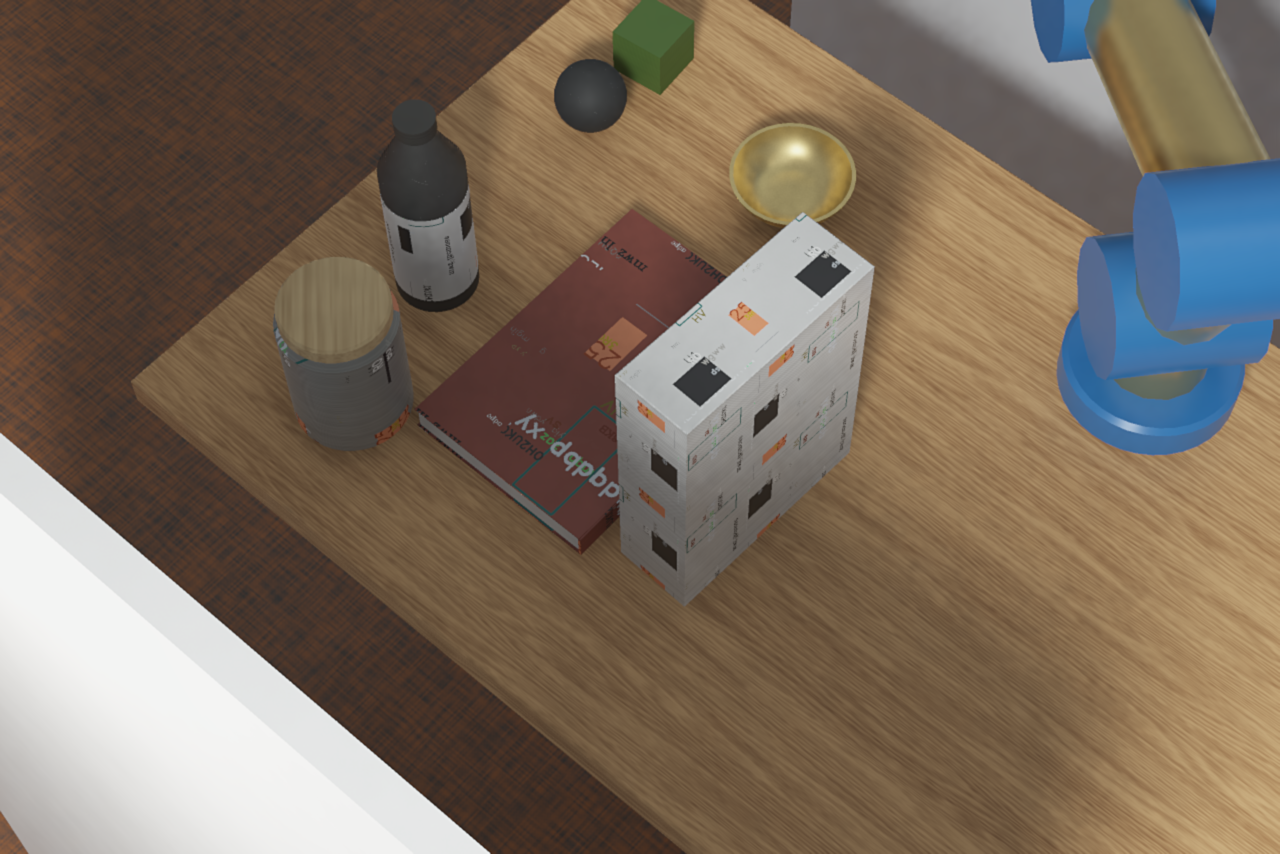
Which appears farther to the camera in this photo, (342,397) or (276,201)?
(276,201)

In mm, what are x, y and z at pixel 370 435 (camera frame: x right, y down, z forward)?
(-192, 6, 1678)

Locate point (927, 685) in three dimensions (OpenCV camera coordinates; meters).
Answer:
(0.195, 0.175, 1.599)

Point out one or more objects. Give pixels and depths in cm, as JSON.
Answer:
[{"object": "bottle", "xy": [427, 212], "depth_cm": 164.9}, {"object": "box", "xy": [740, 406], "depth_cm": 146.7}]

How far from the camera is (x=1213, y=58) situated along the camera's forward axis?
61.59 inches

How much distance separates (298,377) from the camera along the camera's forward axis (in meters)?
1.621

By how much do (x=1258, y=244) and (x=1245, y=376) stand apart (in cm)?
31.9

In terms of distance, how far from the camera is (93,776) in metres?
1.438

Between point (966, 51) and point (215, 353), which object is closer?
point (215, 353)

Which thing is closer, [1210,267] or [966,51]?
[1210,267]

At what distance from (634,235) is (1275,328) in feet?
2.187

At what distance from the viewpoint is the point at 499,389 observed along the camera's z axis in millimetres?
1696

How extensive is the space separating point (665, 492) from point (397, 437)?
0.269m

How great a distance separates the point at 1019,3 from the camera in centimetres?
204.1

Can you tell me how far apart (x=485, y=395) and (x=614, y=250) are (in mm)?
156

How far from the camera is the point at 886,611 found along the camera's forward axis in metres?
1.628

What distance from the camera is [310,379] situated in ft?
5.293

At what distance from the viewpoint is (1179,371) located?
5.335ft
